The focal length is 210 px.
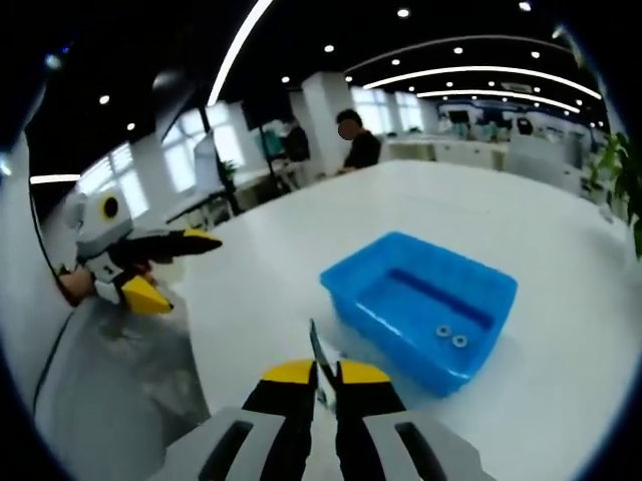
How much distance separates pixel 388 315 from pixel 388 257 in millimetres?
79

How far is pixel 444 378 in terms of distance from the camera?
0.377 feet

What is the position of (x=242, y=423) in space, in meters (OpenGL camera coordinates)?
(-0.025, -0.050, -0.046)

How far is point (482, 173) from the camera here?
641 mm

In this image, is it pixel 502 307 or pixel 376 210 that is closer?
pixel 502 307

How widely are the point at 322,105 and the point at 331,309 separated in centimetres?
396.5

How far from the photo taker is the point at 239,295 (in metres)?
0.310

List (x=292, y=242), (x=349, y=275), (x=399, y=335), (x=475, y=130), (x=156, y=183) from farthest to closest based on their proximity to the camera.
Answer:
(x=475, y=130), (x=156, y=183), (x=292, y=242), (x=349, y=275), (x=399, y=335)

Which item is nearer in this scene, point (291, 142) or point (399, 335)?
point (399, 335)

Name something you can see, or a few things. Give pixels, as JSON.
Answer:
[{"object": "tweezers", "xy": [316, 346]}]

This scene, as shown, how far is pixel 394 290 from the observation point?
246 mm

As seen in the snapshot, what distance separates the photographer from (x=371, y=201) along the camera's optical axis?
0.544 metres

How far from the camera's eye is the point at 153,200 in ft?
9.472

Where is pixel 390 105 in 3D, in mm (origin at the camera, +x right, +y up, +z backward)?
(1736, 3921, -4332)

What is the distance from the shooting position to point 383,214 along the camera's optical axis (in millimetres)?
455

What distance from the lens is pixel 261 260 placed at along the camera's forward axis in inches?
15.53

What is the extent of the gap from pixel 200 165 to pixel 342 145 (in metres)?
3.099

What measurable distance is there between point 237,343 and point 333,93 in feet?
13.382
